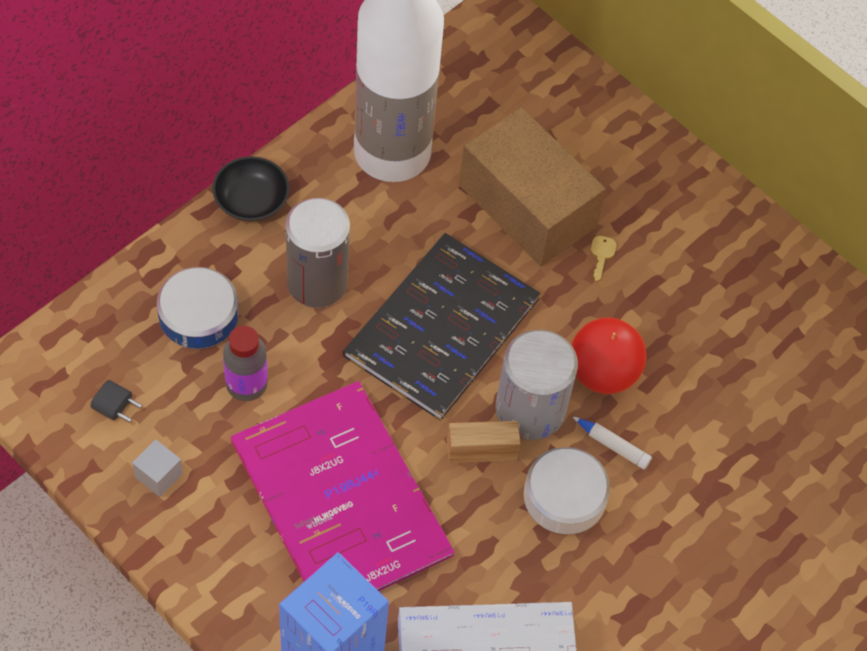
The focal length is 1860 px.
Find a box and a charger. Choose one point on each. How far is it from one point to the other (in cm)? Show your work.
Box: at (531, 186), depth ≈ 200.1 cm
Charger: at (113, 401), depth ≈ 191.0 cm
Difference across the image ≈ 49.1 cm
Depth difference = 200.1 - 191.0 = 9.1 cm
Straight-line distance = √(difference across the image² + depth difference²) = √(49.1² + 9.1²) = 49.9 cm
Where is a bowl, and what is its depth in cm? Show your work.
Location: (251, 188)
Opposite edges: (212, 188), (289, 188)
Size in the image = 289 - 212 = 77 px
True size ≈ 8.4 cm
Distance from the camera = focal length · true size / size in the image = 1860 · 8.4 / 77 = 202.9 cm
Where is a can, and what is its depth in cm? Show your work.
Location: (197, 307)
Opposite edges: (194, 268), (201, 348)
Size in the image = √((201 - 194)² + (348 - 268)²) = 80 px
True size ≈ 8.8 cm
Distance from the camera = focal length · true size / size in the image = 1860 · 8.8 / 80 = 204.6 cm
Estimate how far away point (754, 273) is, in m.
2.054
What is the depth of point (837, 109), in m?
1.919
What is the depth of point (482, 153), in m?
2.019
